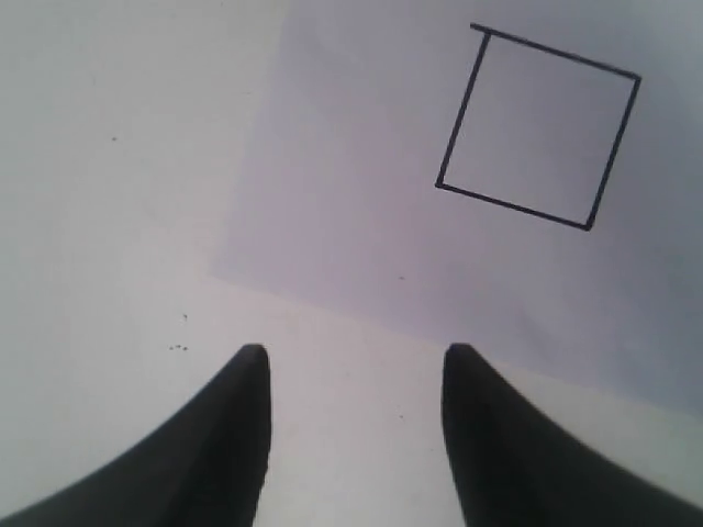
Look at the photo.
> Measured side to side, is the drawn square at pixel [538, 125] larger than 40 mm?
Yes.
> Tell me the distance from the viewpoint to the drawn square at pixel [538, 125]. In mm, please.
It's 273 mm away.
